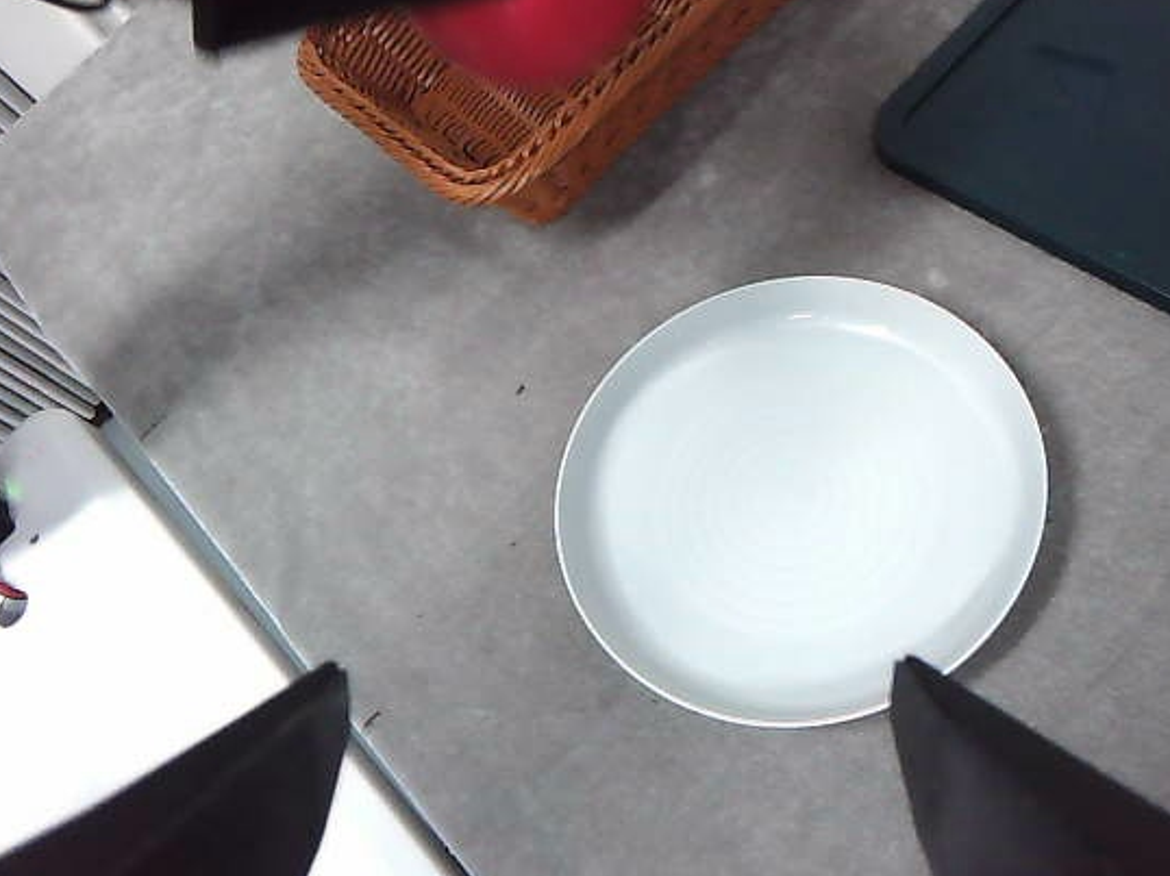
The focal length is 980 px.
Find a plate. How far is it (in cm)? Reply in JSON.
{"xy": [803, 498], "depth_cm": 38.4}
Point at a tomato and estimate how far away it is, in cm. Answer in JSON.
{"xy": [562, 3], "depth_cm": 28.5}
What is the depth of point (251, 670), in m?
0.44
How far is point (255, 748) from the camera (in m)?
0.10
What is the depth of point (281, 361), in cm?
51.5
